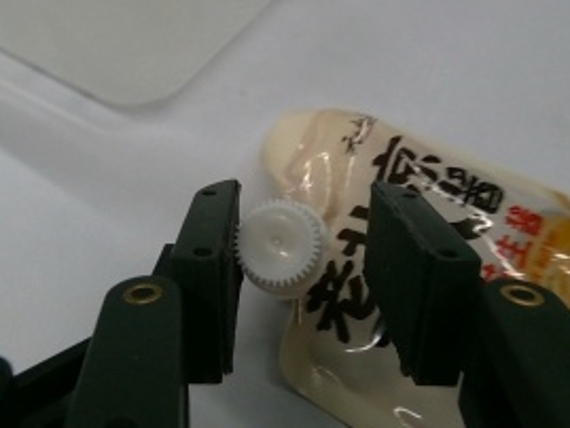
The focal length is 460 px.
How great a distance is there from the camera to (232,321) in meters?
0.082

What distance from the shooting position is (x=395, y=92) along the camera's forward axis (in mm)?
172

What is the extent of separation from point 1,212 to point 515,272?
139 mm

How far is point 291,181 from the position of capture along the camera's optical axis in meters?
0.120

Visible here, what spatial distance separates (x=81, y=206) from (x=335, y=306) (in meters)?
0.086

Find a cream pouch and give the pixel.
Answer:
[494, 268]

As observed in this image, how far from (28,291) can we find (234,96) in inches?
3.64

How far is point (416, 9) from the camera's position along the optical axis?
7.86 inches

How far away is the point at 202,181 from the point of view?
14.6 cm

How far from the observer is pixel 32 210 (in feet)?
0.446

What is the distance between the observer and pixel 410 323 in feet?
0.257

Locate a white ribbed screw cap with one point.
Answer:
[278,244]

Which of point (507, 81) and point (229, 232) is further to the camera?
point (507, 81)

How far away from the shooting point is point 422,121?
165mm

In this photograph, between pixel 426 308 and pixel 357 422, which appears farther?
pixel 357 422

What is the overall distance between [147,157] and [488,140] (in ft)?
0.383

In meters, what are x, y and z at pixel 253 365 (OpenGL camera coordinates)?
(-0.008, -0.038, -0.118)

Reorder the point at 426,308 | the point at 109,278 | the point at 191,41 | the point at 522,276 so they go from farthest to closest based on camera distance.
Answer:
the point at 191,41 > the point at 109,278 > the point at 522,276 > the point at 426,308

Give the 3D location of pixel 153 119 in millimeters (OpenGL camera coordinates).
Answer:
(-46, 33, -157)
